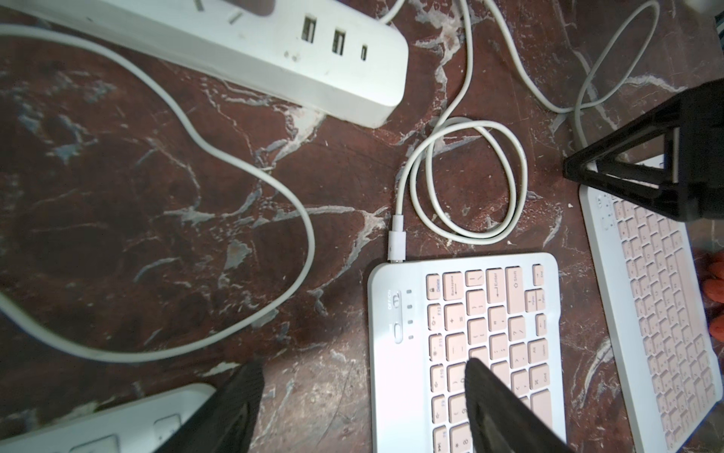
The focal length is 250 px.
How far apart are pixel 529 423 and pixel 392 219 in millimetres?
101

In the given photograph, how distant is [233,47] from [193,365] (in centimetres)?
12.9

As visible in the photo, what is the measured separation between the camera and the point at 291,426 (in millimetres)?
126

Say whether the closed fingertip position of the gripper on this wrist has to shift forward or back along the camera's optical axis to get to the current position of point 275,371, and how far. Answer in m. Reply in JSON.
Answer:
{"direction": "forward", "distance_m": 0.030}

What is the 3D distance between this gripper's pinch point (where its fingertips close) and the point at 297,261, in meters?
0.059

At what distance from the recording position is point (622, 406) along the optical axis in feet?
0.699

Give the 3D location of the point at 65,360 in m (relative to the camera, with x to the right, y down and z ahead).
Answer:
(-0.116, 0.050, 0.099)

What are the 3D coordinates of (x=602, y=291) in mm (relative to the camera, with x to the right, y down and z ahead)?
(203, 52, 213)

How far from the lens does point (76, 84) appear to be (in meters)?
0.105

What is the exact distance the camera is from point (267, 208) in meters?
0.128

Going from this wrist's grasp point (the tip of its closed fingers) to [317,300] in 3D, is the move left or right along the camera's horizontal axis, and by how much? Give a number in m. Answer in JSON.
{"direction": "left", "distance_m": 0.023}

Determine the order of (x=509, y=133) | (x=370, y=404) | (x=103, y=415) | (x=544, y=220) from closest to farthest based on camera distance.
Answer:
(x=103, y=415) < (x=370, y=404) < (x=509, y=133) < (x=544, y=220)

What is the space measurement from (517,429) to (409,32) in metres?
0.194

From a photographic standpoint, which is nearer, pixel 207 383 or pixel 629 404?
pixel 207 383

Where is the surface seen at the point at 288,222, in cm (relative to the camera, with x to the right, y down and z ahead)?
(-3.7, -0.2, 13.1)

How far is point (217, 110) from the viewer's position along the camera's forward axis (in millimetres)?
123

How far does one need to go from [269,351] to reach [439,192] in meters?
0.130

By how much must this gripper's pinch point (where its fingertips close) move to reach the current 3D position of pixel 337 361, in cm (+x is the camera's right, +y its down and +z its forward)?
(-1.3, 1.8, 4.1)

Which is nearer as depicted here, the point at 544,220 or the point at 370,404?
the point at 370,404

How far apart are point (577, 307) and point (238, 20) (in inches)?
11.15

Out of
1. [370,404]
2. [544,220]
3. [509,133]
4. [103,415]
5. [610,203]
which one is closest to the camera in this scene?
[103,415]

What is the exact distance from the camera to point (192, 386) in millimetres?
111

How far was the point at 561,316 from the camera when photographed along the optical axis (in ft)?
0.646

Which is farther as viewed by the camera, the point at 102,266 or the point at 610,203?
the point at 610,203

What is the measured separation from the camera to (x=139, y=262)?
0.109 metres

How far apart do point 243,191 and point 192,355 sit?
7.3 centimetres

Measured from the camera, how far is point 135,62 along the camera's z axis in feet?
0.366
